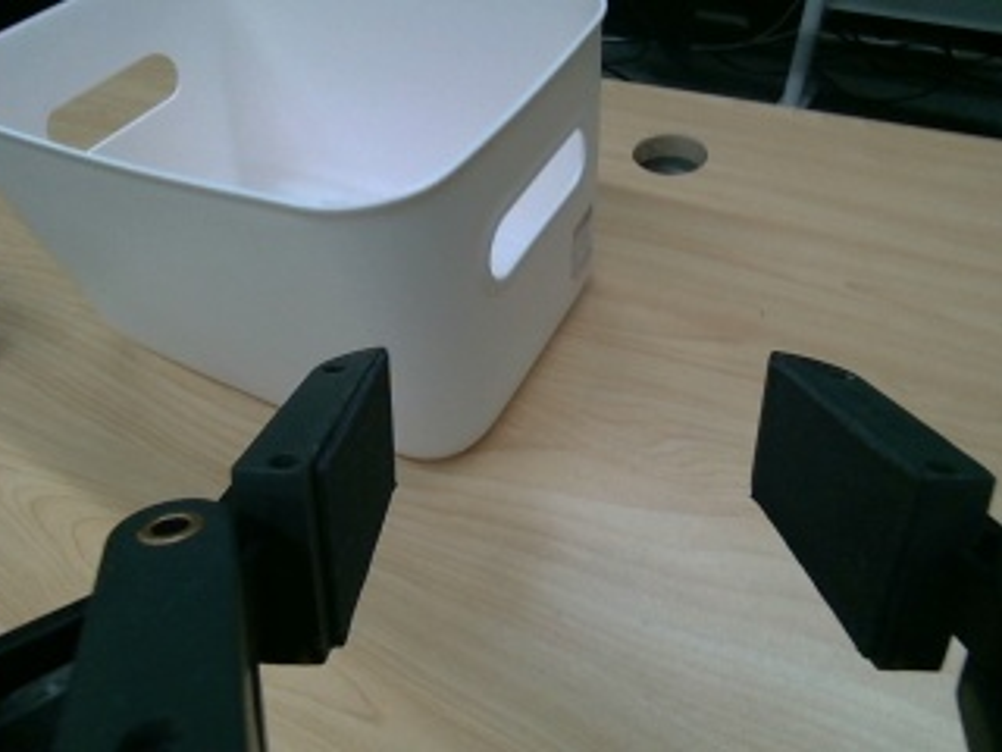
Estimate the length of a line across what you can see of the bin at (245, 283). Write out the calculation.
Physical span ≈ 25.2 cm
Edge pixels: (32, 230), (590, 230)
Span in pixels = 590 - 32 = 558 px
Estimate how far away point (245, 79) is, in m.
0.41
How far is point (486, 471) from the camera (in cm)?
30.8
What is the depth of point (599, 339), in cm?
35.4
